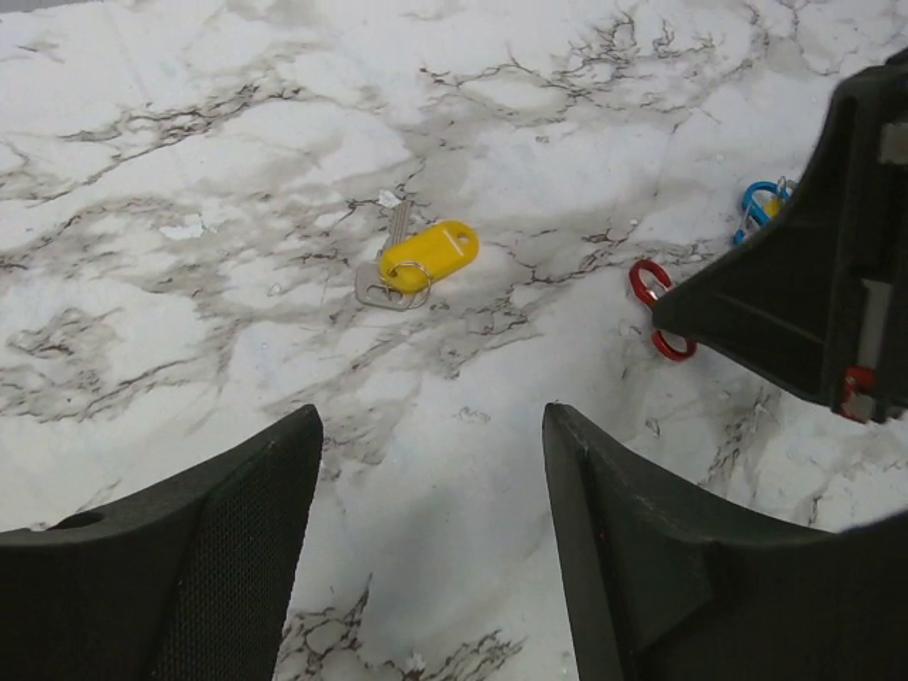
If the camera pans right, does the red clip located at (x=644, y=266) leave the frame later or earlier than whatever is at the centre right now? Later
If a divider were set up midway between the red clip and the yellow tag located at (x=443, y=248), which compartment would the yellow tag located at (x=443, y=248) end up in, from the camera's view: right or left? Left
